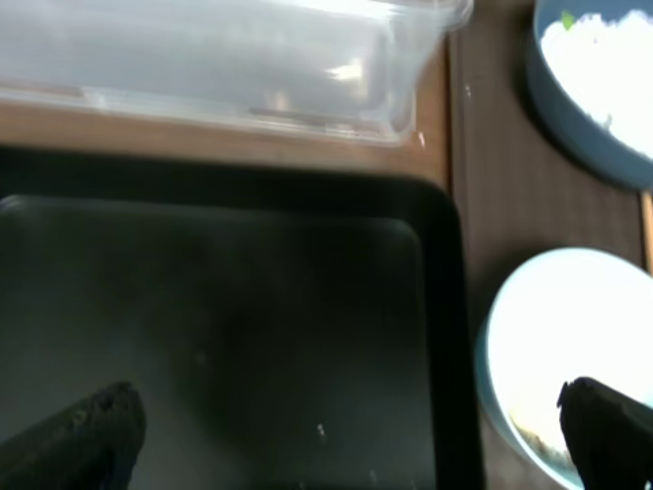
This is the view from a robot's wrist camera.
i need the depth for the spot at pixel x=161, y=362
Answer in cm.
23.1 centimetres
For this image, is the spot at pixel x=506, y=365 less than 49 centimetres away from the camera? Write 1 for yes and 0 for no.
1
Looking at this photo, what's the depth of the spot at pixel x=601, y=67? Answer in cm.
28.9 centimetres
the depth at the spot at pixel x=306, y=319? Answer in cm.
24.7 centimetres
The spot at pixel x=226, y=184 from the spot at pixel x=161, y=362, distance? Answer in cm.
10.0 centimetres
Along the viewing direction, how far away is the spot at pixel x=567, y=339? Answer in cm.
25.5 centimetres
